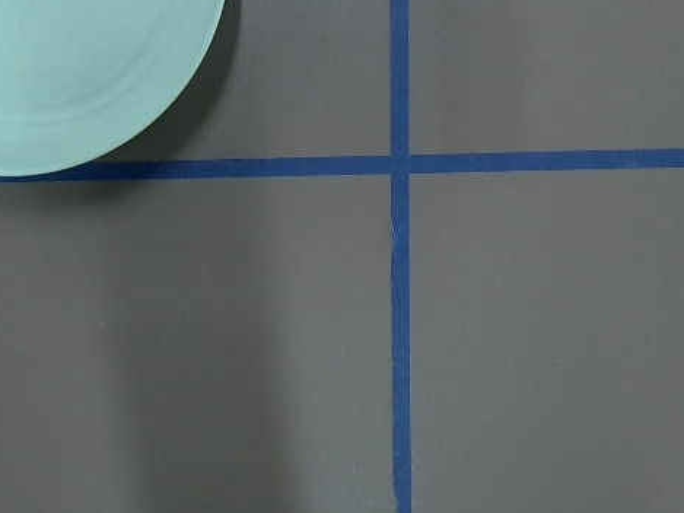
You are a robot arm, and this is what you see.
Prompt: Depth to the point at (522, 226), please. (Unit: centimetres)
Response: 37.0 centimetres

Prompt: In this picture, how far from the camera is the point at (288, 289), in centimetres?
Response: 37.3 centimetres

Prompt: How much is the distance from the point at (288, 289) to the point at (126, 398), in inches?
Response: 4.4 inches

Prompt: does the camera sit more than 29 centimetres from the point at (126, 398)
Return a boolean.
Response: true

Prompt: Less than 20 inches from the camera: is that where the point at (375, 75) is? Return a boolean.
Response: true

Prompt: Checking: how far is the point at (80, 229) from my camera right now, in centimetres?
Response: 37.2 centimetres

